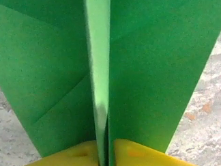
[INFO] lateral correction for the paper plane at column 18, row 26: left
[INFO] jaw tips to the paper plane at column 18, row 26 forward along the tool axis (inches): 0.4
